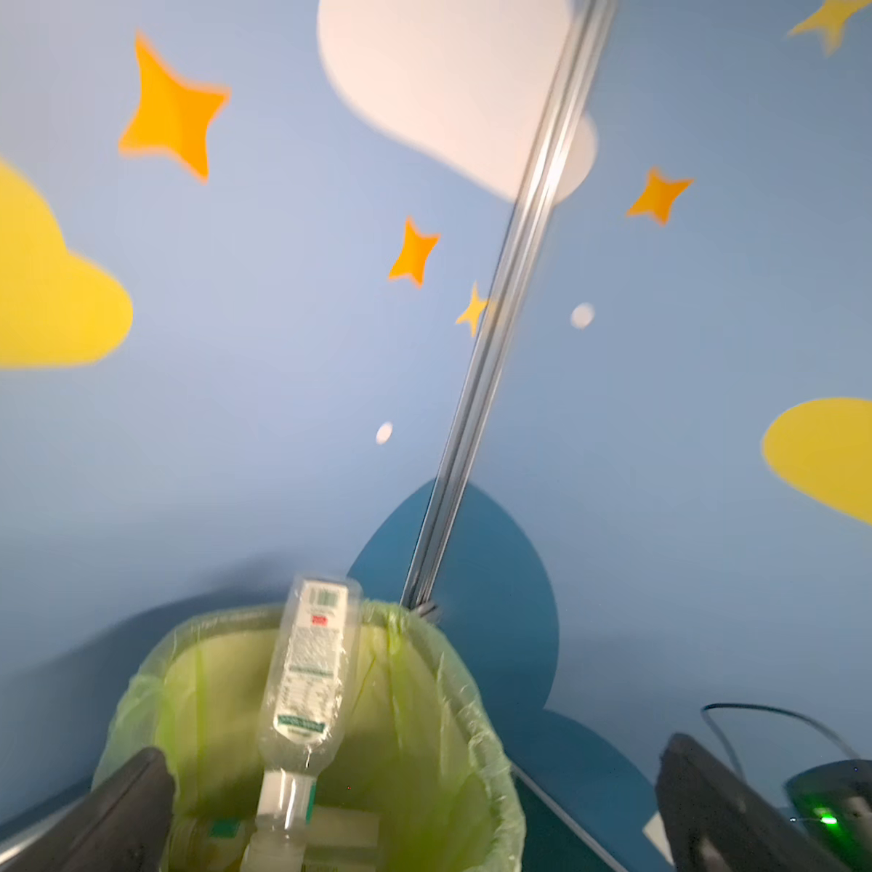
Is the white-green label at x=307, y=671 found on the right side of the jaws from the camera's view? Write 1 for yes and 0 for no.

0

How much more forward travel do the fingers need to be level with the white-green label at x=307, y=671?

19.1 centimetres

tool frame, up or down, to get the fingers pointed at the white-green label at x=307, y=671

down

